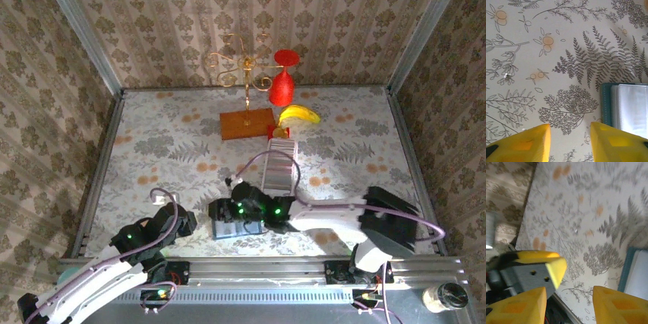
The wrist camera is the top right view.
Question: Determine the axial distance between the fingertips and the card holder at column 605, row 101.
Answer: Close to 7.4cm.

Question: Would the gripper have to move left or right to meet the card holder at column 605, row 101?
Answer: The answer is right.

